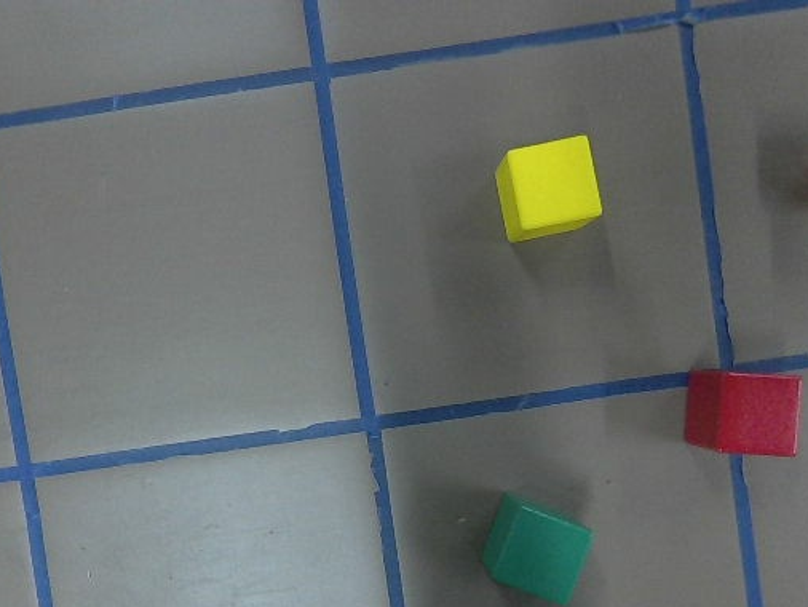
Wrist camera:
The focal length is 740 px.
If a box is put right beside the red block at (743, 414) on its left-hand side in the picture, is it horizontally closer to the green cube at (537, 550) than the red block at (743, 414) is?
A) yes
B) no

A)

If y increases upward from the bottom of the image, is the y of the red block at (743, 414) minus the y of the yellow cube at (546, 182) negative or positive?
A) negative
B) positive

A)

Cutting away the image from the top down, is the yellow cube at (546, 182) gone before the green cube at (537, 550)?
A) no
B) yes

B)

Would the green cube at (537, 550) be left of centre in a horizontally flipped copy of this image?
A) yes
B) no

A)

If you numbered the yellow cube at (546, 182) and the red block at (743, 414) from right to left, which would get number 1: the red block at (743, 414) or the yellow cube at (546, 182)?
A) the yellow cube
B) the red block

B)

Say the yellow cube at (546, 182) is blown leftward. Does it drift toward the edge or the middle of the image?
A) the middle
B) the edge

A)

